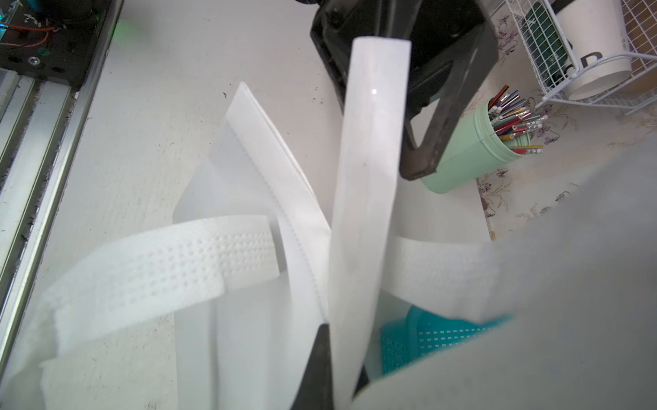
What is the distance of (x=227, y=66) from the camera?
0.377 meters

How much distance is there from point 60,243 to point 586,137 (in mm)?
792

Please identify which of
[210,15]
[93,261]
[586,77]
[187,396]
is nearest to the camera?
[93,261]

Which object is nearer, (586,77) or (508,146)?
(586,77)

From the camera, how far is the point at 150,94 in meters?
0.319

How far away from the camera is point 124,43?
32.4cm

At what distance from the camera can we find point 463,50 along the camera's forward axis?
11.9 centimetres

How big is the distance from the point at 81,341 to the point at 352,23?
0.157 meters

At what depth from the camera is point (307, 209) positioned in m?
0.096

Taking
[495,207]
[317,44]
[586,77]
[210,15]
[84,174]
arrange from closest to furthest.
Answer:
1. [317,44]
2. [84,174]
3. [586,77]
4. [210,15]
5. [495,207]

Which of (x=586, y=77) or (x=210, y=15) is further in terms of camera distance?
(x=210, y=15)

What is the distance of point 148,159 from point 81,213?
3.30 inches

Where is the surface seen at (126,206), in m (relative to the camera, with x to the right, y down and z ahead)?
(-0.233, 0.001, 0.272)

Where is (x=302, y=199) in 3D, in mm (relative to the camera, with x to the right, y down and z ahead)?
(-11, -2, 96)

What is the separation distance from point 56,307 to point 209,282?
0.128ft

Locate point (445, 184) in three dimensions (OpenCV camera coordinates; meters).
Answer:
(0.230, -0.038, 0.456)

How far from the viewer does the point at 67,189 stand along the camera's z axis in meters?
0.256

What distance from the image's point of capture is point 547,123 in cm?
48.2

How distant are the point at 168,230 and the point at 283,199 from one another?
0.041 meters

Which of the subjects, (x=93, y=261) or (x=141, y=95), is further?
(x=141, y=95)

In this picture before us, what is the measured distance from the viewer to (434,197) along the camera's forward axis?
0.481m

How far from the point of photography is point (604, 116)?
409 mm

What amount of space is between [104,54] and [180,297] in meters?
0.405
